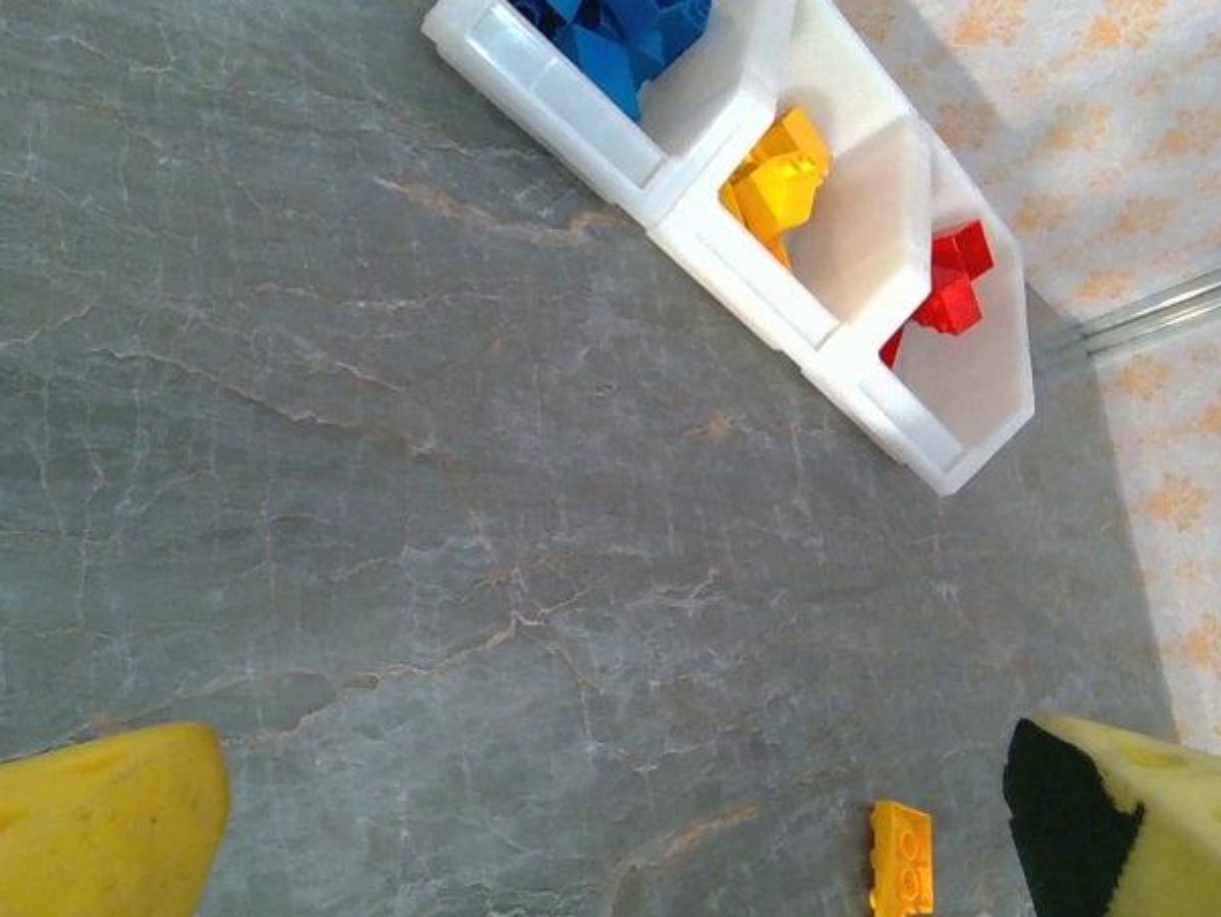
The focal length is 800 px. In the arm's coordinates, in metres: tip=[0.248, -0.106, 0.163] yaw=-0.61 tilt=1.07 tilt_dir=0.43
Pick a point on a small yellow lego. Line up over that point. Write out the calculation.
Small yellow lego: at (901, 828)
Going straight down, the gripper lands at: (205, 785)
Error right in the picture ≈ 0.302 m
Error up in the picture ≈ -0.017 m
Picture right, in the arm's axes = (cos(yaw), sin(yaw)) = (cos(-0.61), sin(-0.61)) = (0.820, -0.573)
Picture up, in the arm's axes = (-sin(yaw), cos(yaw)) = (0.573, 0.820)
Move = error right * picture right + error up * picture up = 0.302 * (0.820, -0.573) + (-0.017) * (0.573, 0.820) = (0.238, -0.187) m
Goal = tip + move = (0.248, -0.106) + (0.238, -0.187) = (0.486, -0.293) m
Length of the move = sqrt(0.238^2 + (-0.187)^2) = 0.303 m
Lined up before the move (within 0.02 m)? 0.303 >= 0.02, so no
